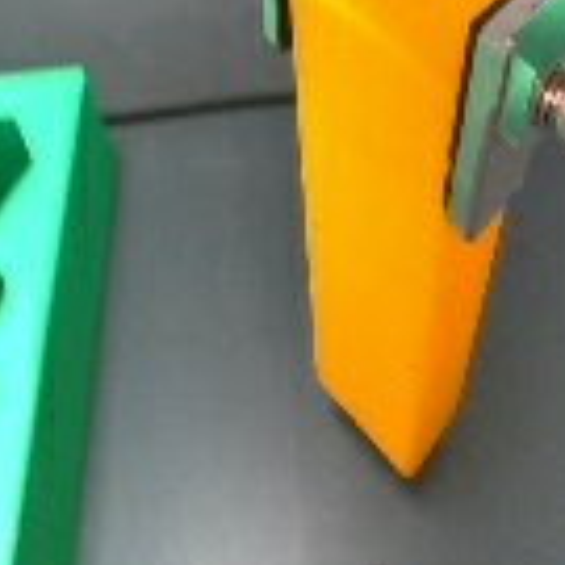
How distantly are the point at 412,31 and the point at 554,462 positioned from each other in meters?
0.190

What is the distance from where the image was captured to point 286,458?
0.924ft

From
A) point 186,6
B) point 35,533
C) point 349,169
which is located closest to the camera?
point 349,169

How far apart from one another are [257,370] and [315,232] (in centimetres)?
11.5

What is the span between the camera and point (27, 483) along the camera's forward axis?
240 millimetres

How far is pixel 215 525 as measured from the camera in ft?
0.898

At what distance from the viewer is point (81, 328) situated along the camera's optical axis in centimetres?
29.6

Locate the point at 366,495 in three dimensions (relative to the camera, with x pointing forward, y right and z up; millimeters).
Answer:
(271, 35, -65)

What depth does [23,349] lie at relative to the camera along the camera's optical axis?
0.848 feet

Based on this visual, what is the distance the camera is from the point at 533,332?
11.45 inches

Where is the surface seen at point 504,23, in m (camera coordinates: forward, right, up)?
(0.103, 0.036, 0.032)

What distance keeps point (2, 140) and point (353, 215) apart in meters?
0.215

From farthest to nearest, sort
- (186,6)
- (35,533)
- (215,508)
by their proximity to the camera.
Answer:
(186,6), (215,508), (35,533)

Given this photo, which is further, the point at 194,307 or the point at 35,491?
the point at 194,307

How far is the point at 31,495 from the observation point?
0.243m

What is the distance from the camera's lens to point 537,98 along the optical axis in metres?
0.101

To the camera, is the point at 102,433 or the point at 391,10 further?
the point at 102,433

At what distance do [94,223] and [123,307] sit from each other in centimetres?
3.3

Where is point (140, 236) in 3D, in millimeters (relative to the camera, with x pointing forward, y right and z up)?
(336, -71, 18)

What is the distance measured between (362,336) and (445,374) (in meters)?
0.028

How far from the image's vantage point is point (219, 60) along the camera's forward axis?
355mm

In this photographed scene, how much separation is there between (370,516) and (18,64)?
256 millimetres
